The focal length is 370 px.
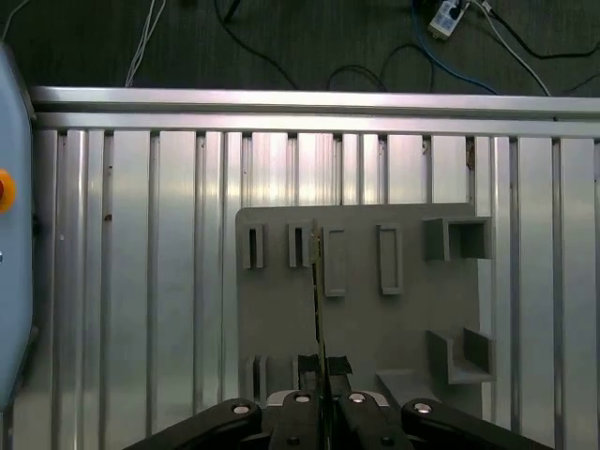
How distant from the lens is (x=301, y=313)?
0.313 m

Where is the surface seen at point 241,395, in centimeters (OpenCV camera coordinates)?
(-4.8, 13.9, 31.2)

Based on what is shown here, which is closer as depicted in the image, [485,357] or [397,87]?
[485,357]

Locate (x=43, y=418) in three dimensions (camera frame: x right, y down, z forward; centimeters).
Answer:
(-21.5, 15.9, 31.0)

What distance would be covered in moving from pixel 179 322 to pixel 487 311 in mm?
269

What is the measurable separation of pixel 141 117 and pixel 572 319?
42.1 cm

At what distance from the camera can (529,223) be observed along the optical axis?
331mm

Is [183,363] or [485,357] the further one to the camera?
[183,363]

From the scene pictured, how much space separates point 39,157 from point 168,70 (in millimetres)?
977

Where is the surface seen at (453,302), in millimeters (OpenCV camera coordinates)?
(134, 62, 319)

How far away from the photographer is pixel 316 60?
1183 millimetres

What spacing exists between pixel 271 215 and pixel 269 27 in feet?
3.539

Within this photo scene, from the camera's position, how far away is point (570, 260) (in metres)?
0.331

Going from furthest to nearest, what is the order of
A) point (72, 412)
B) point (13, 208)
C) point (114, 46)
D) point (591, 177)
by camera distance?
point (114, 46)
point (591, 177)
point (72, 412)
point (13, 208)

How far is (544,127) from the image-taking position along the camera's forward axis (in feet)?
1.090

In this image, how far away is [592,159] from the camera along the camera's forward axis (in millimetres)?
335

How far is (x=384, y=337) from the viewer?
316 mm

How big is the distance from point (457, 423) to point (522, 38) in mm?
1491

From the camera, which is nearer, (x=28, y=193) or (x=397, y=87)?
(x=28, y=193)

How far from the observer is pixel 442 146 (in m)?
0.330

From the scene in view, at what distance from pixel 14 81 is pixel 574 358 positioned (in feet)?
1.699

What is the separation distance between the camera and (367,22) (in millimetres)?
1193

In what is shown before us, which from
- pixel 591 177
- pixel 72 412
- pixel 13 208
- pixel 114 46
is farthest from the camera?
pixel 114 46
